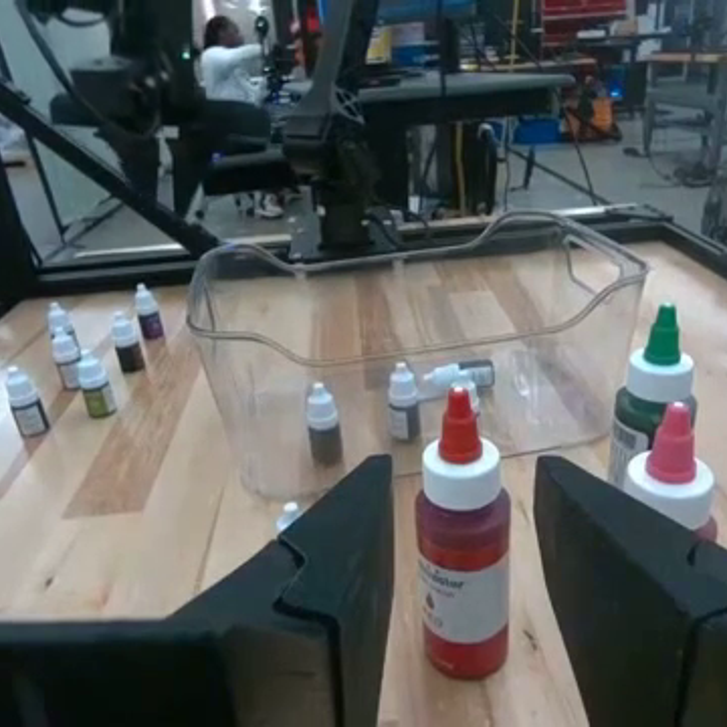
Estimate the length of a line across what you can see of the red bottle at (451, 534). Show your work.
Physical size ≈ 3.3 cm
Endpoints: (417, 534), (509, 534)
Size in pixels = 509 - 417 = 92 px
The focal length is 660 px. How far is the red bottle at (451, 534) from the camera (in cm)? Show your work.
Depth = focal length * physical size / size in pixels = 660 * 3.3 / 92 = 23.7 cm
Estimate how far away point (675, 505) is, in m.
0.214
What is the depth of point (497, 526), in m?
0.226
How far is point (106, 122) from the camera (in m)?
0.516
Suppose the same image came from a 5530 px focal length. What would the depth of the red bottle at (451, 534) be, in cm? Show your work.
Depth = focal length * physical size / size in pixels = 5530 * 3.3 / 92 = 198.4 cm
